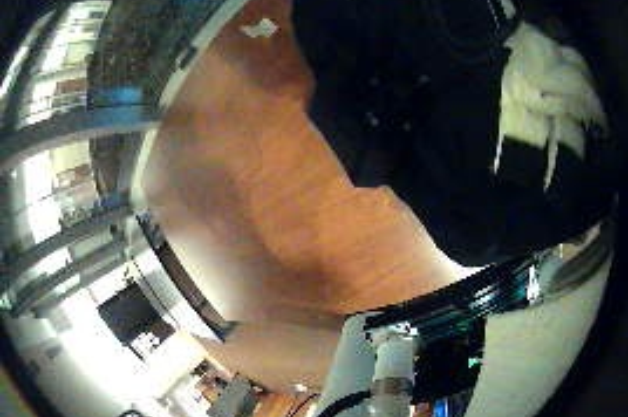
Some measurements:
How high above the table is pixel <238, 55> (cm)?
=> ~0.0 cm
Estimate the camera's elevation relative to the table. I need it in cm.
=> ~24.1 cm
